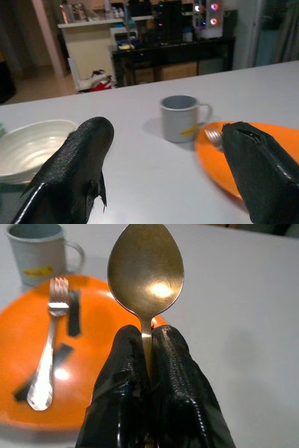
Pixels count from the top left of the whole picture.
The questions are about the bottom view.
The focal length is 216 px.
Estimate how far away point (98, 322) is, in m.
0.292
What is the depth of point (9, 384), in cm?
21.4
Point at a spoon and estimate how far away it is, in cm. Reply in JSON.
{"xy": [145, 271], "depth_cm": 12.4}
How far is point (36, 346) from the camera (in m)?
0.254
